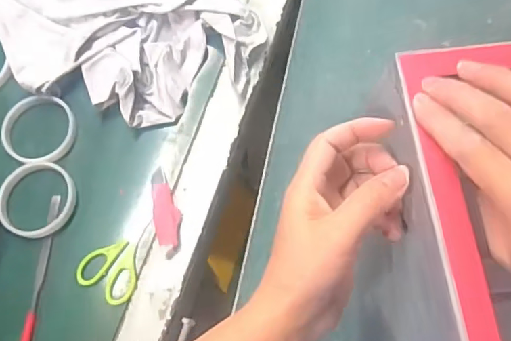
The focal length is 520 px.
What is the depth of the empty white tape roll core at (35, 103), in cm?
60.2
